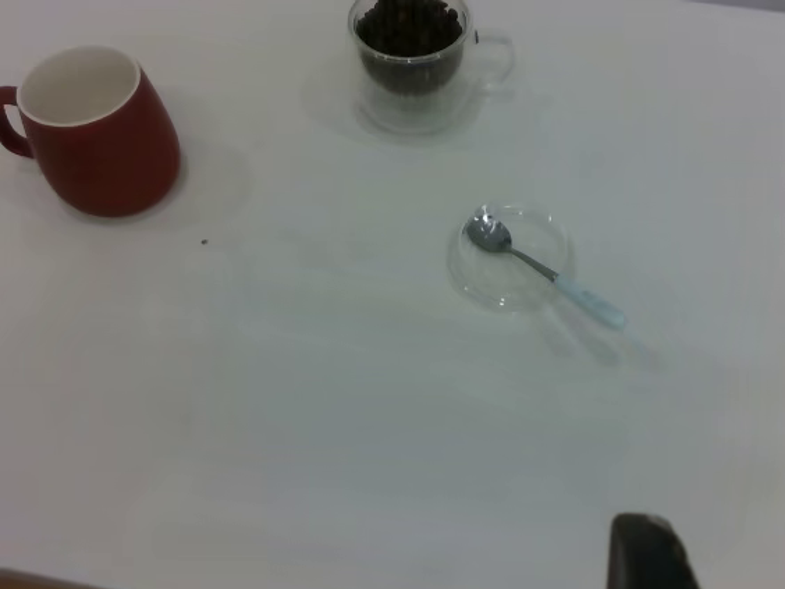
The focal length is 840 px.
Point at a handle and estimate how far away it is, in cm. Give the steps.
Pixel: (586, 300)
Edges: (554, 279), (624, 325)
Size in pixels = √((624 - 554)² + (325 - 279)²) = 84 px
Actual size ≈ 5.5 cm
Depth = focal length · actual size / size in pixels = 840 · 5.5 / 84 = 55.0 cm
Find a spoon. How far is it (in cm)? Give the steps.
Pixel: (483, 229)
Edges: (469, 219), (619, 330)
Size in pixels = √((619 - 469)² + (330 - 219)²) = 187 px
Actual size ≈ 12.9 cm
Depth = focal length · actual size / size in pixels = 840 · 12.9 / 187 = 57.9 cm
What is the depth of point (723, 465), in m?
0.494
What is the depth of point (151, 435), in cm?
50.6
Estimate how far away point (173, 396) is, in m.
0.519
